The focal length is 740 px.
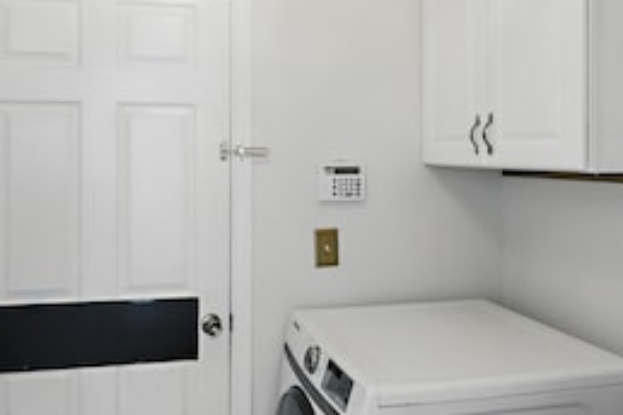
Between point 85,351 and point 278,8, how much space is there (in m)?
1.19

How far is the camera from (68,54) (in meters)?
2.07

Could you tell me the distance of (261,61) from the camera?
2263mm

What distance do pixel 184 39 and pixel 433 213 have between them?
0.99 m

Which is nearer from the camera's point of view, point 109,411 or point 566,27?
point 566,27

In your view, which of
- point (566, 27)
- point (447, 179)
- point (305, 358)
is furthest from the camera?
point (447, 179)

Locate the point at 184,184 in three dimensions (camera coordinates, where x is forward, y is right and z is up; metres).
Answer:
(2.21, -0.39, 0.07)

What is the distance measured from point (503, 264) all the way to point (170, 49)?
1.32 meters

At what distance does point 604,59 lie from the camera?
161 centimetres

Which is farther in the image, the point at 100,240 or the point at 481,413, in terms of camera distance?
the point at 100,240

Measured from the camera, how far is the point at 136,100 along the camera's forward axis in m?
2.14

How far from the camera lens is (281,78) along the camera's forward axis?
2287mm

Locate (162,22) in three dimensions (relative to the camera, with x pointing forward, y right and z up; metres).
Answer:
(2.15, -0.45, 0.55)

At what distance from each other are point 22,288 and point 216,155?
676 mm

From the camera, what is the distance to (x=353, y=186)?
237cm

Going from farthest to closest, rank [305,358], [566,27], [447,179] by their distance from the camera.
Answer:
1. [447,179]
2. [305,358]
3. [566,27]

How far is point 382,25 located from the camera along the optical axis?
237cm

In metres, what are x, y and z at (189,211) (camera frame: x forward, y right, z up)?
(2.22, -0.37, -0.01)

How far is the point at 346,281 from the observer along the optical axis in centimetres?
240

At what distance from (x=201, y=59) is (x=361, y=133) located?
56 centimetres

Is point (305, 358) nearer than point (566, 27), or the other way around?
point (566, 27)

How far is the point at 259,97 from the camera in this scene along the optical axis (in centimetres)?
227

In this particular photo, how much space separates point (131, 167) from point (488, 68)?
3.45ft
